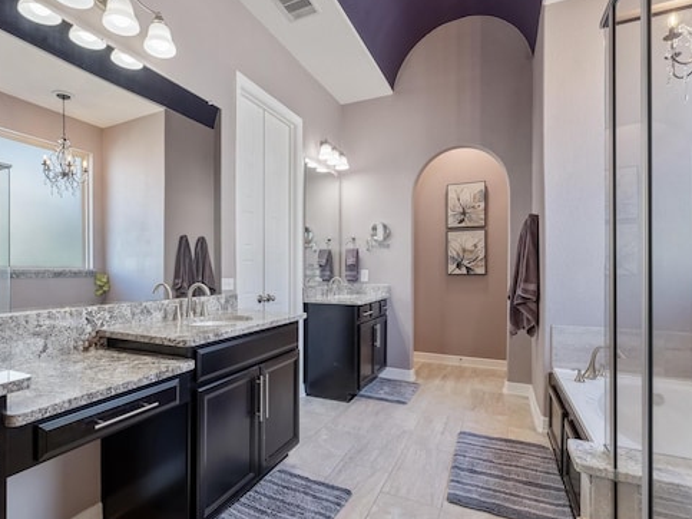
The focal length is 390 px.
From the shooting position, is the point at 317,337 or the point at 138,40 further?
the point at 317,337

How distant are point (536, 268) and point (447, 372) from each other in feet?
6.05

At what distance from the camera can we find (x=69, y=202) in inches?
67.0

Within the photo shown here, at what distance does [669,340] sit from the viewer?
3.79ft

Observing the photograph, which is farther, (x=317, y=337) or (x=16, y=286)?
(x=317, y=337)

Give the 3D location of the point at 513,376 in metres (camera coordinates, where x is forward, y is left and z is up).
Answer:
(3.88, -1.57, -1.11)

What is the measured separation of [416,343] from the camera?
5.12 m

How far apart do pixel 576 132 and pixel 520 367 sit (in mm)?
2128

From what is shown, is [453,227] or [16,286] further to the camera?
[453,227]

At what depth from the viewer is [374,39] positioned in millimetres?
3572

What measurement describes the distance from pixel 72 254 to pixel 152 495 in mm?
1129

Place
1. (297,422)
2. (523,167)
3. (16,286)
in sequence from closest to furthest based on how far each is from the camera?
(16,286), (297,422), (523,167)

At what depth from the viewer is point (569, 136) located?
2.92 m

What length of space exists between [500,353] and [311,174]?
118 inches

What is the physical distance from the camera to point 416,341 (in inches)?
202

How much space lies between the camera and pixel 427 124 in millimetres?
4206

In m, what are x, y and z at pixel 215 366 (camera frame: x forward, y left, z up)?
(1.73, 0.60, -0.48)

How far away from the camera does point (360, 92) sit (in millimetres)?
4298

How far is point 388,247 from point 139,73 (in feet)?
9.75

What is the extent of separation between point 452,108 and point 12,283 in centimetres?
391

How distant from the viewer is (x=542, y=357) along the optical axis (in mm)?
3049

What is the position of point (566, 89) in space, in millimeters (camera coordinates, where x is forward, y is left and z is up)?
(2937, -1533, 1192)

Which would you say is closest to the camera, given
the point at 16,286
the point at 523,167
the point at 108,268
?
the point at 16,286
